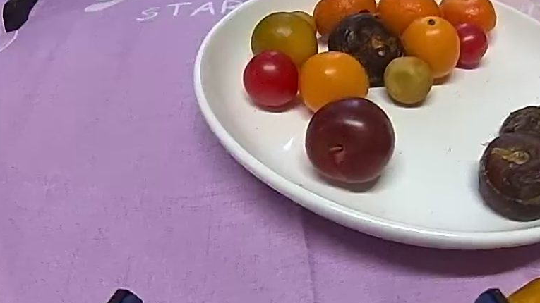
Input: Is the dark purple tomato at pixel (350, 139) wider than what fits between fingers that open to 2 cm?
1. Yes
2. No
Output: 1
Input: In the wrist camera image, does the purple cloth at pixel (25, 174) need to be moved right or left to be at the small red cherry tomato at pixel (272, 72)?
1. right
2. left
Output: 1
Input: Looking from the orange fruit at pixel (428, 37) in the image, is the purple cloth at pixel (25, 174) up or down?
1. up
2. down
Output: 2
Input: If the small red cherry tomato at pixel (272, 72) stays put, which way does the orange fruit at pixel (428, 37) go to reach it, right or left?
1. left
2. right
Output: 1
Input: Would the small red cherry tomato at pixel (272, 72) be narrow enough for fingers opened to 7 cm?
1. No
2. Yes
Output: 2
